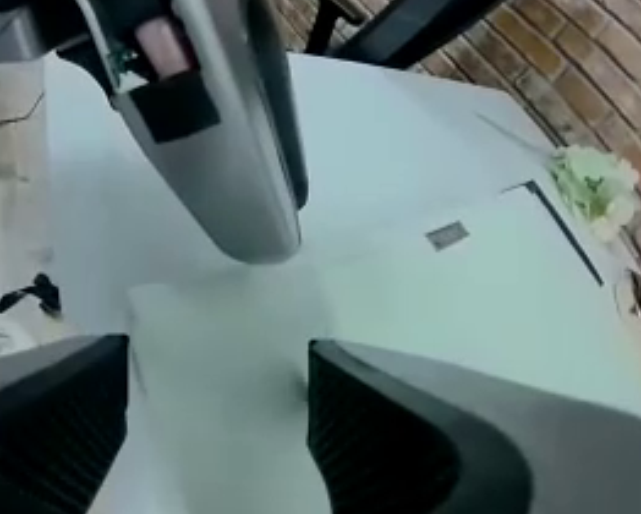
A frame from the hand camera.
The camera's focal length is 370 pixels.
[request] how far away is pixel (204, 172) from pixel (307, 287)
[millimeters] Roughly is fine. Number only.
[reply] 62
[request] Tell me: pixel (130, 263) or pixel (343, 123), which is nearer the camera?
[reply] pixel (130, 263)
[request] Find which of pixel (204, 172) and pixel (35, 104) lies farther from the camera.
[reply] pixel (35, 104)
